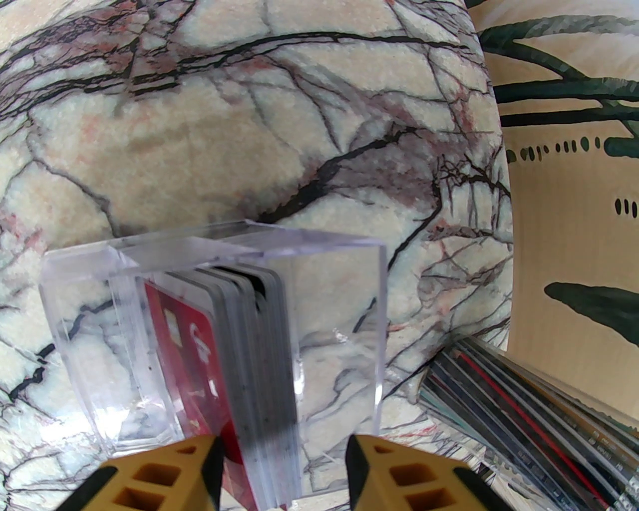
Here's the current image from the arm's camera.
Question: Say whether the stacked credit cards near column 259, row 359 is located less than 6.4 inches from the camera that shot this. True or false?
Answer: true

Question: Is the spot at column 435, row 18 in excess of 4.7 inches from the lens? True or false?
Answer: true

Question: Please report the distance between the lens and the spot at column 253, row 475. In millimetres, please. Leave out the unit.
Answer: 86

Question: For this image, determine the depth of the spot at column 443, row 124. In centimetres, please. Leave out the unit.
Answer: 16.7

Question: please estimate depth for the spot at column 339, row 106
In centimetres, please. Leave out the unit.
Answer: 14.5

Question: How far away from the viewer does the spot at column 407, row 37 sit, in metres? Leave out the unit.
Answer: 0.150

